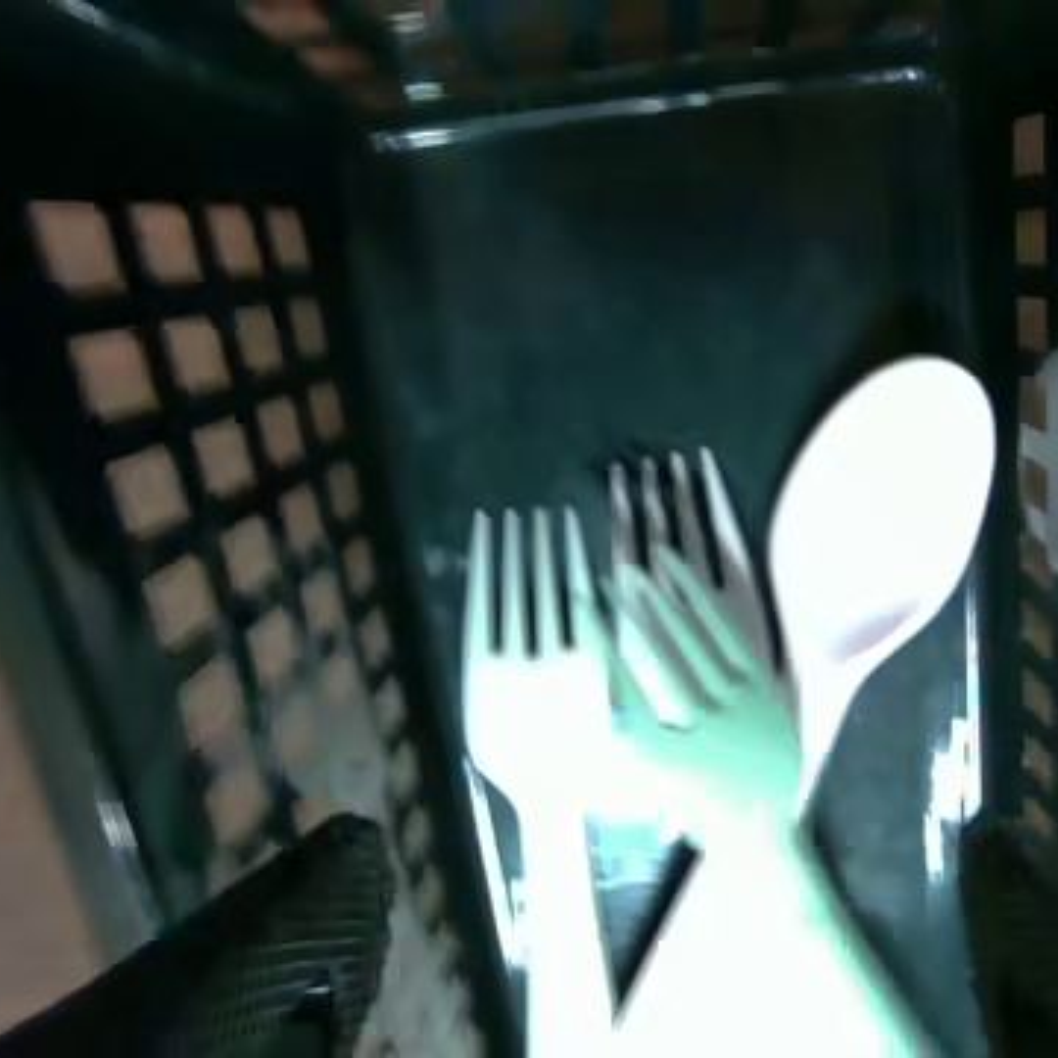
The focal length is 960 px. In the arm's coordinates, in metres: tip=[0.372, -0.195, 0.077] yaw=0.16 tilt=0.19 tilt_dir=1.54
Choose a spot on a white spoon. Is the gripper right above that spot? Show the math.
White spoon: pixel (877, 524)
Going straight down, the gripper lands at: (646, 617)
Error right in the image ~ 0.040 m
Error up in the image ~ 0.016 m
Image right, in the arm's axes = (cos(yaw), sin(yaw)) = (cos(0.16), sin(0.16)) = (0.987, 0.159)
Image up, in the arm's axes = (-sin(yaw), cos(yaw)) = (-0.159, 0.987)
Move = error right * image right + error up * image up = 0.040 * (0.987, 0.159) + 0.016 * (-0.159, 0.987) = (0.037, 0.022) m
New position = tip + move = (0.372, -0.195) + (0.037, 0.022) = (0.409, -0.173) m
Length of the move = sqrt(0.037**2 + 0.022**2) = 0.043 m
Lined up (within 0.02 m)? 0.043 >= 0.02, so no
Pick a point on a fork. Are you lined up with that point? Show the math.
Fork: pixel (536, 709)
Going straight down, the gripper lands at: (646, 617)
Error right in the image ~ -0.019 m
Error up in the image ~ -0.017 m
Image right, in the arm's axes = (cos(yaw), sin(yaw)) = (cos(0.16), sin(0.16)) = (0.987, 0.159)
Image up, in the arm's axes = (-sin(yaw), cos(yaw)) = (-0.159, 0.987)
Move = error right * image right + error up * image up = -0.019 * (0.987, 0.159) + (-0.017) * (-0.159, 0.987) = (-0.016, -0.020) m
New position = tip + move = (0.372, -0.195) + (-0.016, -0.020) = (0.356, -0.215) m
Length of the move = sqrt((-0.016)**2 + (-0.020)**2) = 0.026 m
Lined up (within 0.02 m)? 0.026 >= 0.02, so no
